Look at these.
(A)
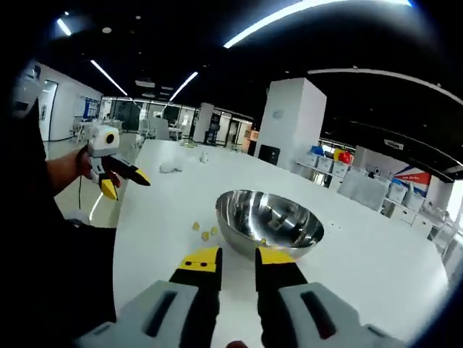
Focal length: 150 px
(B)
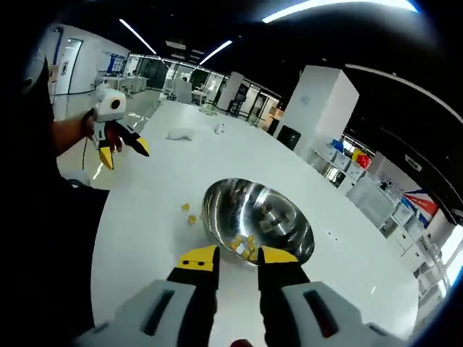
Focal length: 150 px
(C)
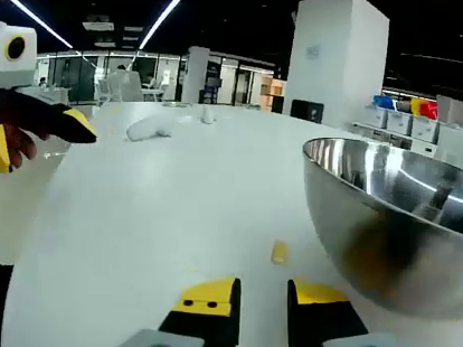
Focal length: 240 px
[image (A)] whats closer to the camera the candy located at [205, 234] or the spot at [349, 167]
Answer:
the candy located at [205, 234]
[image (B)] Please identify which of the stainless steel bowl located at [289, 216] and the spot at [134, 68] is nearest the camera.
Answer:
the stainless steel bowl located at [289, 216]
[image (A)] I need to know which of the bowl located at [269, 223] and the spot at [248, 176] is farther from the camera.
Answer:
the spot at [248, 176]
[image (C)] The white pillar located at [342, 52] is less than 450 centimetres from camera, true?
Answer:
yes
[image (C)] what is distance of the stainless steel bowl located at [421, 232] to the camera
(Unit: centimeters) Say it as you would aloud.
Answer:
six centimetres
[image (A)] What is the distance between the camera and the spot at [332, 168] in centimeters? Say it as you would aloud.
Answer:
two hundred twenty-four centimetres
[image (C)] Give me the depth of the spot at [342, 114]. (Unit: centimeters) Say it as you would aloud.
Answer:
two hundred sixty-four centimetres
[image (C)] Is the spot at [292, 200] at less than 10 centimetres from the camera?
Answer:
no
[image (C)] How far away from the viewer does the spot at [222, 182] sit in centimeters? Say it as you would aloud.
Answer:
thirty-one centimetres
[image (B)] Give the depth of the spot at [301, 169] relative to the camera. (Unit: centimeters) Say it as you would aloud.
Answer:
ninety-two centimetres
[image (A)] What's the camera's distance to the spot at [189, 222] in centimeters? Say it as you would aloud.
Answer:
thirty-three centimetres
